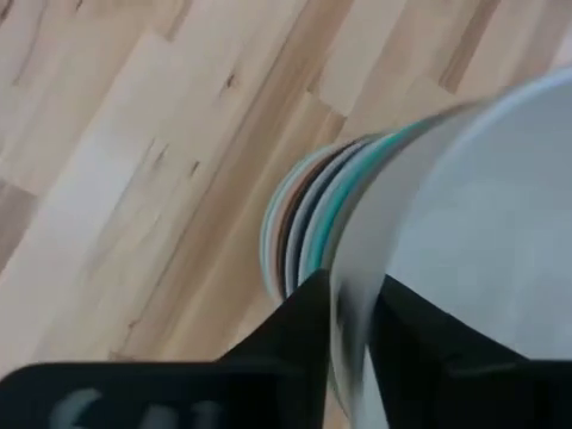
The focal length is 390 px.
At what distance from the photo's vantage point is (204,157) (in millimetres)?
318

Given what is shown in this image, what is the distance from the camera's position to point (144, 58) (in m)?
0.304

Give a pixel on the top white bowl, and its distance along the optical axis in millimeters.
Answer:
[543,227], 152 millimeters

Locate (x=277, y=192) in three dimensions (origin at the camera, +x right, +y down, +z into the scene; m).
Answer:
(-0.007, -0.018, 0.323)

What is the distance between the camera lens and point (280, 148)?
333mm

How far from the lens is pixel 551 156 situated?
13.8 cm

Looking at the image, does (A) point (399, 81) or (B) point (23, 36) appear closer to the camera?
(B) point (23, 36)

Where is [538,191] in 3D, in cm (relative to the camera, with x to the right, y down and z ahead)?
(9.9, -0.9, 14.5)

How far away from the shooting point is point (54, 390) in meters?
0.037

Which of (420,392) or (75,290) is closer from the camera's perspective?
(420,392)

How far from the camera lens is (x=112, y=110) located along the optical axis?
30.0cm

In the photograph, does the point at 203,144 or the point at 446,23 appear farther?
the point at 446,23

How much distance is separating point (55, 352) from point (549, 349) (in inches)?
12.63

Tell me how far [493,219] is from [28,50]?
32.2 cm

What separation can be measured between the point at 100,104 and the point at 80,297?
14.6 centimetres

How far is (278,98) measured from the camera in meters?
0.331

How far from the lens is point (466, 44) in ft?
1.234

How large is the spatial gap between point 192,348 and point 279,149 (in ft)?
0.595
